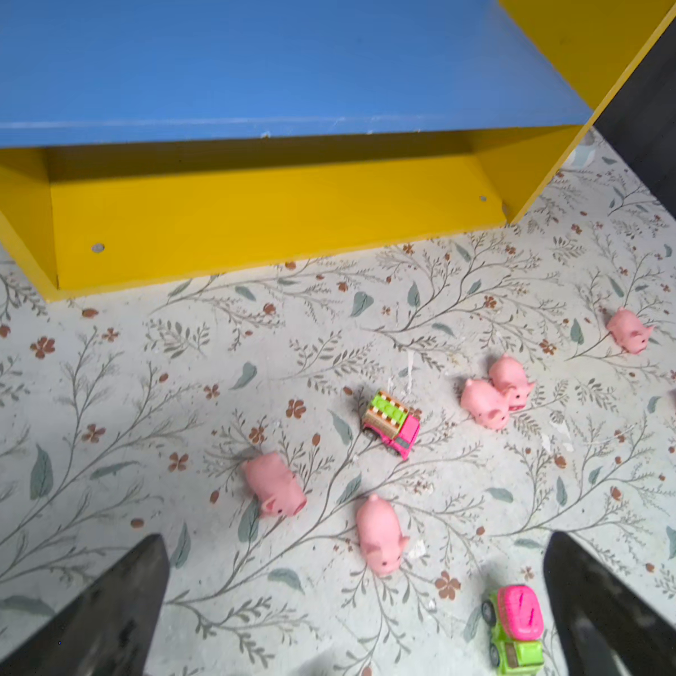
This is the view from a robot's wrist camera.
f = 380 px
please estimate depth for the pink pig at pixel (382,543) 26.0 cm.
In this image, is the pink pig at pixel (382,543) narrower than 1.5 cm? No.
